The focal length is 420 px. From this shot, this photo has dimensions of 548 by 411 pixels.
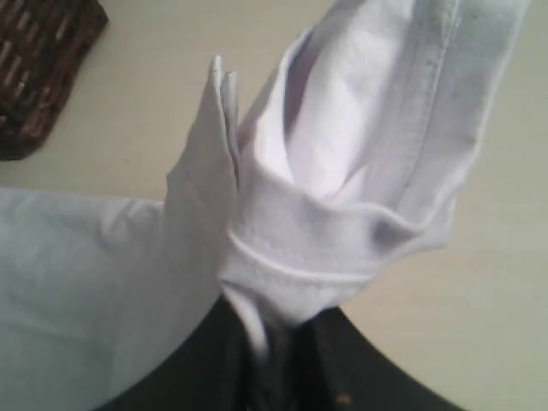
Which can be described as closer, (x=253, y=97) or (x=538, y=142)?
(x=538, y=142)

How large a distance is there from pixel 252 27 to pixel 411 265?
311 millimetres

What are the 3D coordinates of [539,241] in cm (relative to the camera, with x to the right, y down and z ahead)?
(17.5, 3.5, 28.0)

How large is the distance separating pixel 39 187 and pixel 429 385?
1.232ft

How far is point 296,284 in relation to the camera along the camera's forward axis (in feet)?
0.317

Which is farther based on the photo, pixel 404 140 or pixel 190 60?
pixel 190 60

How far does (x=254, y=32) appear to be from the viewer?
460mm

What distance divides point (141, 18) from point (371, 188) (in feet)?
1.617

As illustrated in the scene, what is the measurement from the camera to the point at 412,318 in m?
0.274

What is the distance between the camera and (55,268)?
0.364 meters

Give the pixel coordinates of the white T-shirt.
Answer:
(342, 187)

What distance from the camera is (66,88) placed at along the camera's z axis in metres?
0.473

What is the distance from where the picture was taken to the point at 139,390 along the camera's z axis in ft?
0.214

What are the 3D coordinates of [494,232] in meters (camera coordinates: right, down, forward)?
(0.151, 0.030, 0.290)

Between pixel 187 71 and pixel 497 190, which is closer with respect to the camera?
pixel 497 190

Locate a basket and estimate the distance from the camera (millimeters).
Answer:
(38,61), 434 millimeters

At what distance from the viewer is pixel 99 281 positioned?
35.0cm

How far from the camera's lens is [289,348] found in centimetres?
10.1

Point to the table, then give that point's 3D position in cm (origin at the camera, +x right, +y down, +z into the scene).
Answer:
(497,282), at (14.4, 6.0, 27.4)

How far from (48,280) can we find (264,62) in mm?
284
